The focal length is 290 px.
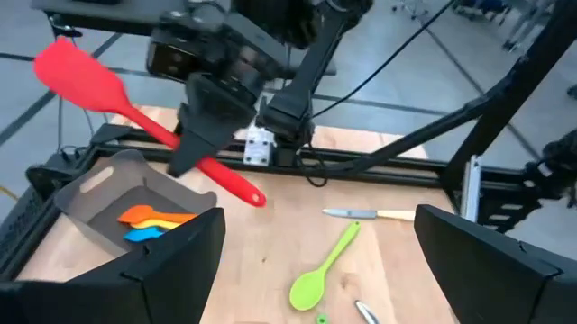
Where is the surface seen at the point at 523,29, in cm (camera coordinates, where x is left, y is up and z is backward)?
(-293.8, 171.7, -364.9)

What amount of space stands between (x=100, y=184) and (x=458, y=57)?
3.721 m

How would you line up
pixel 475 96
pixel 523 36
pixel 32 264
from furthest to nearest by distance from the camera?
1. pixel 523 36
2. pixel 475 96
3. pixel 32 264

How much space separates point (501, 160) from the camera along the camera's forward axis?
207.7cm

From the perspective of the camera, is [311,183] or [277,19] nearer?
[277,19]

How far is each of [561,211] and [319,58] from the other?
2154 millimetres

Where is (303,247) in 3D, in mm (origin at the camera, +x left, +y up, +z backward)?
(-21, -137, -481)

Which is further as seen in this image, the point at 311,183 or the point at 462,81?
the point at 462,81

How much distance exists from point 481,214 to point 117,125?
0.818 meters

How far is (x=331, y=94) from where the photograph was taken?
91.52 inches

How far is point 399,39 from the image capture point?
11.095 ft

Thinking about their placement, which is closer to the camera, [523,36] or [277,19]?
[277,19]

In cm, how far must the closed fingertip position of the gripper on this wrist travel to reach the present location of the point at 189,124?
16.0

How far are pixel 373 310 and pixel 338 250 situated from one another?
0.100 meters

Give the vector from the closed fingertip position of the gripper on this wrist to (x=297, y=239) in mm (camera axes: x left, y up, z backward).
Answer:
(-2, -107, -380)

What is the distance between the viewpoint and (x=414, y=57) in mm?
3070

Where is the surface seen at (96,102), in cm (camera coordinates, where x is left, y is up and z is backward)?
(14.5, 4.7, -21.5)

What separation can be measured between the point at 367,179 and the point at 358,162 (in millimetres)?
48

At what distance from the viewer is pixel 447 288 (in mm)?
88

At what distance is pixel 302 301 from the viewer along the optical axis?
41.1 cm

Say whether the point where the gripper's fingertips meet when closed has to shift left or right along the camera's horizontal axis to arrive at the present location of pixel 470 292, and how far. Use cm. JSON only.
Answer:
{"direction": "right", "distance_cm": 3.9}

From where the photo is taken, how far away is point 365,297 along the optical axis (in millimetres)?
438

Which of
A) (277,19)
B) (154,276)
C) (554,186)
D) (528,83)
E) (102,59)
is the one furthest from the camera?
(102,59)

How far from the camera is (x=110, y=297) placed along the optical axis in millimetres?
50

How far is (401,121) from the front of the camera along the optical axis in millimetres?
2219

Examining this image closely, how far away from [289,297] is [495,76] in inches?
139.20

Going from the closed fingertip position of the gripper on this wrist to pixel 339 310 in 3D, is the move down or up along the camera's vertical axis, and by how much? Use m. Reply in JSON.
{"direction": "down", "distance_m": 0.192}
